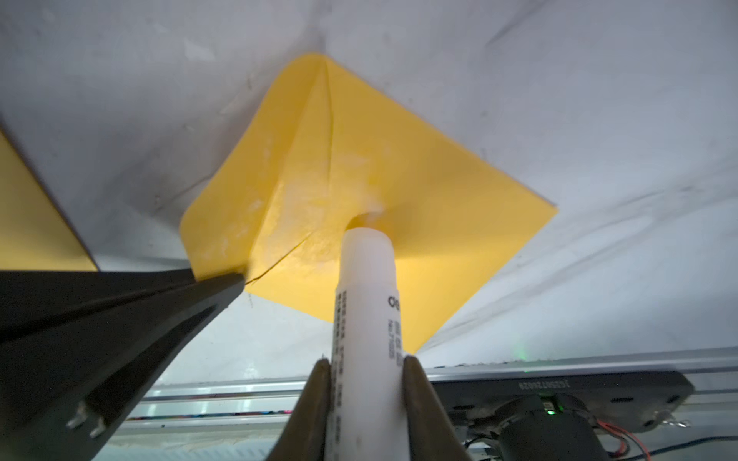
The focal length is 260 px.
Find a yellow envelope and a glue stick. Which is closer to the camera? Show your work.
Yellow envelope: pixel (334, 156), depth: about 10.0 cm
Glue stick: pixel (367, 415), depth: about 7.0 cm
Comparison: 7.0 < 10.0
Closer: glue stick
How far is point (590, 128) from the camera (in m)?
0.094
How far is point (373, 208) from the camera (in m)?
0.112
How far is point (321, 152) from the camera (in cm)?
9.9
